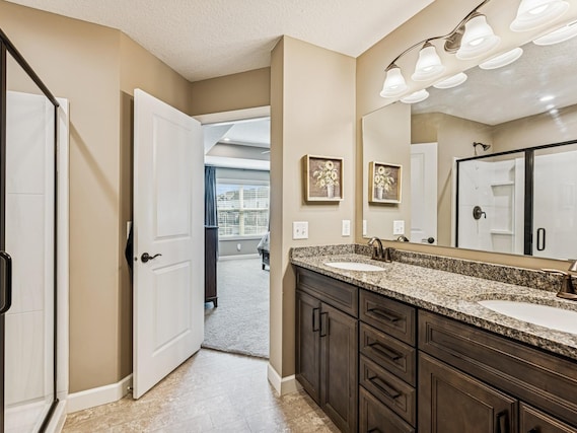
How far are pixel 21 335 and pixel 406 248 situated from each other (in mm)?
2366

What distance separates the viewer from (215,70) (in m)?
2.59

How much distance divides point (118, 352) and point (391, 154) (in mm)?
2393

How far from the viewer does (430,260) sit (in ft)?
5.86

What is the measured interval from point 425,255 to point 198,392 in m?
1.83

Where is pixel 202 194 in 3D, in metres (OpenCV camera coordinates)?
(-0.83, -0.21, 2.73)

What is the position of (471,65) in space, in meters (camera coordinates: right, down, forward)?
(0.98, -0.81, 1.60)

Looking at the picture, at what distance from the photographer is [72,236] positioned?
1.86m

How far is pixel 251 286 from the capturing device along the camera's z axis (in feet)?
16.7

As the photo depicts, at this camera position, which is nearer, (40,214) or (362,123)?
(40,214)

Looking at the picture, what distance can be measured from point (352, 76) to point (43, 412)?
310cm

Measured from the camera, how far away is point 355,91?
2.37 meters

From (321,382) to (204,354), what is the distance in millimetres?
1318

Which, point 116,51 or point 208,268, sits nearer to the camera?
point 116,51

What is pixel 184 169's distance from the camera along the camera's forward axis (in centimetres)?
242

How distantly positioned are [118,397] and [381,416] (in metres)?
1.75

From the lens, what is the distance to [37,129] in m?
1.66

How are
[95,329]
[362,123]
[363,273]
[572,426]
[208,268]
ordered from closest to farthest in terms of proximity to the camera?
[572,426] → [363,273] → [95,329] → [362,123] → [208,268]

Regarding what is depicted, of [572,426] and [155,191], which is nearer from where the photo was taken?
[572,426]

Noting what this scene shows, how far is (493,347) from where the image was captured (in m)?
0.91

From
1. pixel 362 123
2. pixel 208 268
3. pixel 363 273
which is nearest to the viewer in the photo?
pixel 363 273

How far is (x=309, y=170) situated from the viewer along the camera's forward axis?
7.01 ft

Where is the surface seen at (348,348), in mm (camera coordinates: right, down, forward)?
(315, 702, 1552)
